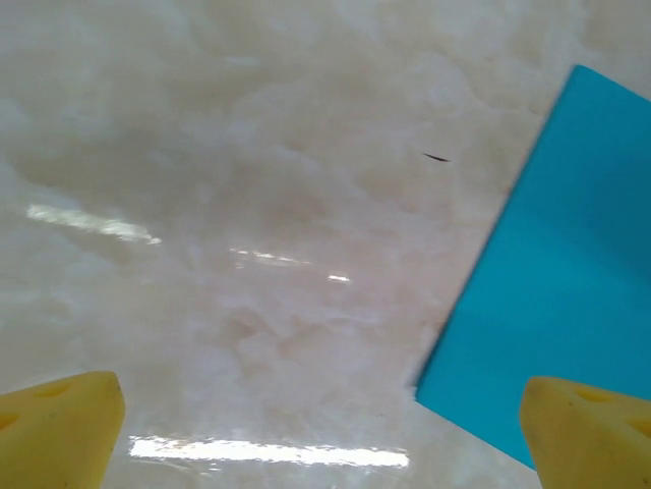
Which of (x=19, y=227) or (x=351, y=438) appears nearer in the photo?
(x=19, y=227)

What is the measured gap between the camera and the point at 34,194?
14.1 centimetres

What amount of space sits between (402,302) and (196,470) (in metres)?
0.113

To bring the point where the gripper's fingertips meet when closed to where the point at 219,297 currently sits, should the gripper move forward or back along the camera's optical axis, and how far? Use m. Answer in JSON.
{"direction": "forward", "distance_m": 0.068}

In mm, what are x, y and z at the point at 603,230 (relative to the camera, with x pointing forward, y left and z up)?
(221, -159, 10)

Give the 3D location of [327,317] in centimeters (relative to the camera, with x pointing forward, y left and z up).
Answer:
(17.6, -0.4, -3.0)

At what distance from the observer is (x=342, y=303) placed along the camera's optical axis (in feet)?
0.582

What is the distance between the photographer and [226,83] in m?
0.158

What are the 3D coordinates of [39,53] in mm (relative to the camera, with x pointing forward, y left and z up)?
(139, 98, 68)

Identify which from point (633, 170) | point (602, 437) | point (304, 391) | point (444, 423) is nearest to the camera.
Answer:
point (602, 437)

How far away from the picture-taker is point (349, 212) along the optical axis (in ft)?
0.577

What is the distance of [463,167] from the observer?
0.191 metres

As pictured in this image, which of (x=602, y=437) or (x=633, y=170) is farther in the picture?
(x=633, y=170)

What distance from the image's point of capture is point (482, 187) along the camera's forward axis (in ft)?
0.641

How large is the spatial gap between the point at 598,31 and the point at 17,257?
11.45 inches

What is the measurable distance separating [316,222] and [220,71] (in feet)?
0.234

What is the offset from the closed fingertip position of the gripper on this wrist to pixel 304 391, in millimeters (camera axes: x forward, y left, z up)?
(81, 7, -29)

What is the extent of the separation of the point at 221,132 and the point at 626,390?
0.872 feet

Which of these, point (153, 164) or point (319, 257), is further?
point (319, 257)

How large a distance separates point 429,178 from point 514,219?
2.09 inches

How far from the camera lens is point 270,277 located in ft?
0.549

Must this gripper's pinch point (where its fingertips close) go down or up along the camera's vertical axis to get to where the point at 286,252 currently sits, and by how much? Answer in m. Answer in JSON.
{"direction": "up", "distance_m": 0.032}

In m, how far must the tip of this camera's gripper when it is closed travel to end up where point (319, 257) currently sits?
0.085

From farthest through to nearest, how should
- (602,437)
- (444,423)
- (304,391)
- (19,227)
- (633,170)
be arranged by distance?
(633,170), (444,423), (304,391), (19,227), (602,437)

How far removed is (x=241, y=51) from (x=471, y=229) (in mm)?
131

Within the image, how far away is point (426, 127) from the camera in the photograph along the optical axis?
184mm

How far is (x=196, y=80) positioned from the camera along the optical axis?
154mm
